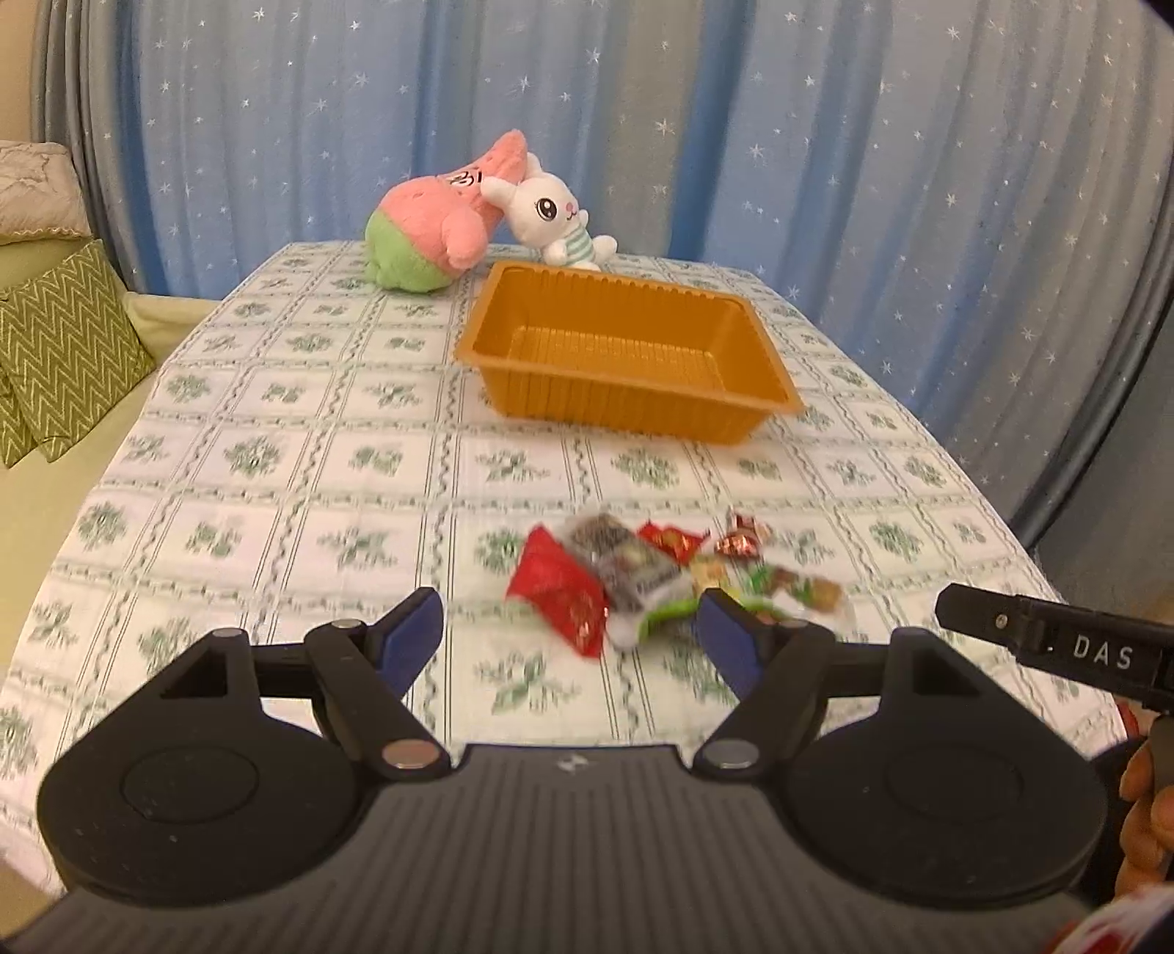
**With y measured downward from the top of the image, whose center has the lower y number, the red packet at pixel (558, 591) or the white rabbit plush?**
the white rabbit plush

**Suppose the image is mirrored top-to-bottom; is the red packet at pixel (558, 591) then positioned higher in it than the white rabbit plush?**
yes

